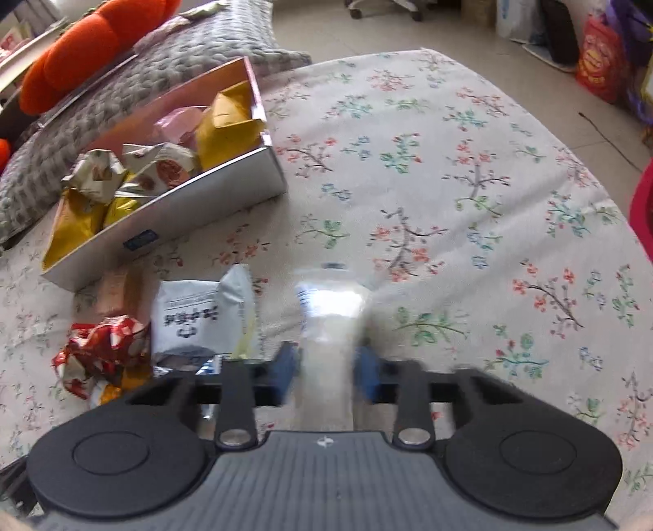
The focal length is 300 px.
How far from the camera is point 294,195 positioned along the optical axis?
0.222m

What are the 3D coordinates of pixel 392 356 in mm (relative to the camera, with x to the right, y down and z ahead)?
(38, 44, 161)

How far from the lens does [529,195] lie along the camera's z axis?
190 mm

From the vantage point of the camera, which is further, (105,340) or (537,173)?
(537,173)

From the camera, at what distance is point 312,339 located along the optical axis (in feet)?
0.424

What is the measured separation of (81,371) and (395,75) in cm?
41.7

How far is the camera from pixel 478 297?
0.166 m

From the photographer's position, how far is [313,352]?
0.411ft

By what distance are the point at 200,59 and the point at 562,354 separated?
1.506 feet

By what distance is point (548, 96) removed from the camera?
71.7 centimetres

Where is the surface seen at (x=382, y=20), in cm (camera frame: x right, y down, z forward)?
(29.6, -130.1, 110.1)

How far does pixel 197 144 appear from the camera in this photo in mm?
211

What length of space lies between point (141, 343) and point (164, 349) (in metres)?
0.024

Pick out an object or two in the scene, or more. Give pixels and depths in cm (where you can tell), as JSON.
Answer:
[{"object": "white open box", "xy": [212, 196], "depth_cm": 20.1}, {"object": "orange plush toy", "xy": [82, 48]}]

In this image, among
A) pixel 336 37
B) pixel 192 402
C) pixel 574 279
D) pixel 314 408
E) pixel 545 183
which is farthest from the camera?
pixel 336 37

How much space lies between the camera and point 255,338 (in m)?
0.179

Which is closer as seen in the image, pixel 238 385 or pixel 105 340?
pixel 238 385

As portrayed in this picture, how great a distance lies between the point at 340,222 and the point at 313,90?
0.190 m
